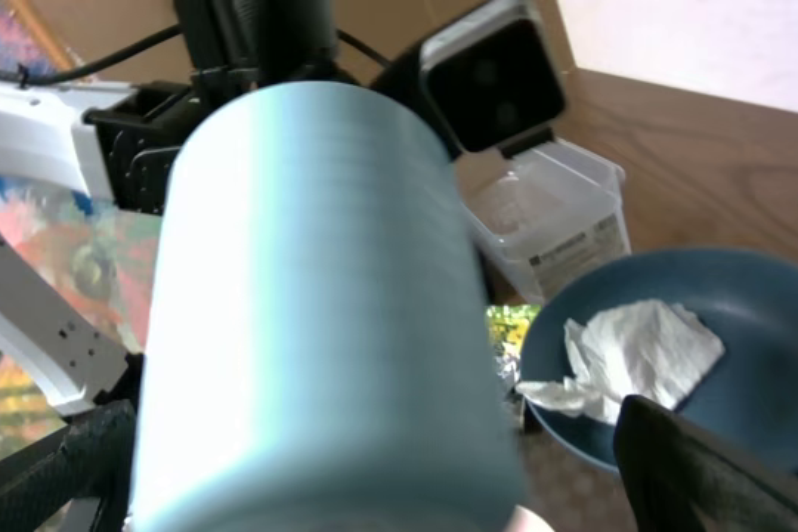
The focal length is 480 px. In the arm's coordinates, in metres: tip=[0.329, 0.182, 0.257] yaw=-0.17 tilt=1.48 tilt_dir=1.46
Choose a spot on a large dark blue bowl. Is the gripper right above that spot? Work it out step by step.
Large dark blue bowl: pixel (769, 399)
Where the gripper would land: (371, 439)
Error right in the image ≈ 0.146 m
Error up in the image ≈ 0.156 m
Image right, in the arm's axes = (cos(yaw), sin(yaw)) = (cos(-0.17), sin(-0.17)) = (0.986, -0.169)
Image up, in the arm's axes = (-sin(yaw), cos(yaw)) = (0.169, 0.986)
Move = error right × image right + error up × image up = 0.146 × (0.986, -0.169) + 0.156 × (0.169, 0.986) = (0.170, 0.129) m
New position = tip + move = (0.329, 0.182) + (0.170, 0.129) = (0.499, 0.311) m
Length of the move = √(0.170² + 0.129²) = 0.213 m
Lined up (within 0.02 m)? 0.213 ≥ 0.02, so no
